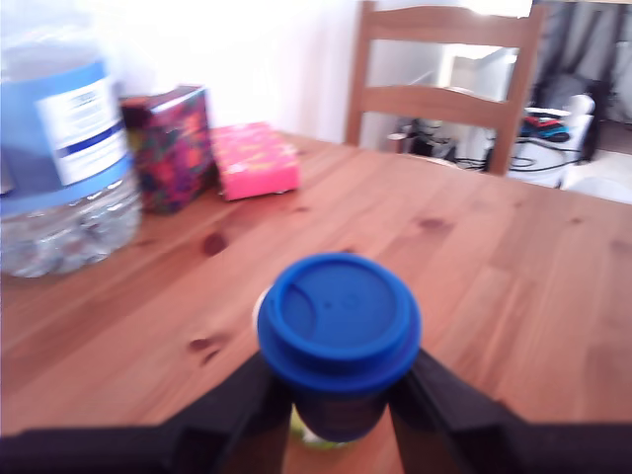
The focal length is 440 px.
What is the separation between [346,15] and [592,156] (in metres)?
1.979

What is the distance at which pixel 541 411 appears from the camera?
0.285 m

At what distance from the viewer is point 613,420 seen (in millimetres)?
278

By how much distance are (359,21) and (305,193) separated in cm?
44.9

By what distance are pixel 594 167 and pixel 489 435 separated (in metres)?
2.596

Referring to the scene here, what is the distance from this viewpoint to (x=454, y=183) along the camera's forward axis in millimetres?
558

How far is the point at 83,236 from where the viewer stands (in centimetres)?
40.8

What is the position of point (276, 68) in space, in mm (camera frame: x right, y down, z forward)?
(-74, -301, 778)

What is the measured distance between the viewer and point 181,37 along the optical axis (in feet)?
1.935

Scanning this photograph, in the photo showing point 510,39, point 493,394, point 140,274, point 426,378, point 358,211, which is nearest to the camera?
point 426,378

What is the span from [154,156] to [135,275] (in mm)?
133

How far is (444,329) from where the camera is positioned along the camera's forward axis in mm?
347

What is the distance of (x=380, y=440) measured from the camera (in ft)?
0.888

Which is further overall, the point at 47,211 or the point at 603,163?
the point at 603,163

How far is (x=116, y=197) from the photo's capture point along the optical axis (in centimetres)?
42.1

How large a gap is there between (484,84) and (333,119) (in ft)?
1.945

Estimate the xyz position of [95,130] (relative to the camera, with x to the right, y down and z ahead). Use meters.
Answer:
(-0.188, -0.093, 0.376)

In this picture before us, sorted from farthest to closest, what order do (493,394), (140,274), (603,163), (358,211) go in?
(603,163), (358,211), (140,274), (493,394)

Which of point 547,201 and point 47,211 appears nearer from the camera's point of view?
point 47,211

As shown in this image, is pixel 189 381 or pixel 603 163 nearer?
pixel 189 381

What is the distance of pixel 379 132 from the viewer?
122.1 cm

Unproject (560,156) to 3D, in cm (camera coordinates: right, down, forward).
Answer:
(80.5, -28.3, 149.4)

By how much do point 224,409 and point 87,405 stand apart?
263 mm
